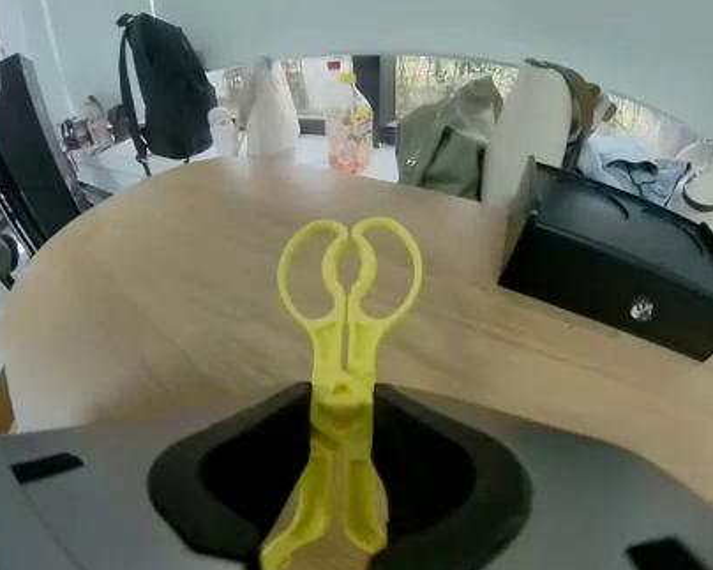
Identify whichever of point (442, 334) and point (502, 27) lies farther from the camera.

Point (502, 27)

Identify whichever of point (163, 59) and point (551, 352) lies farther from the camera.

Point (163, 59)

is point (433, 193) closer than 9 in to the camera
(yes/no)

No

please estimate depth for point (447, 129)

14.3 in

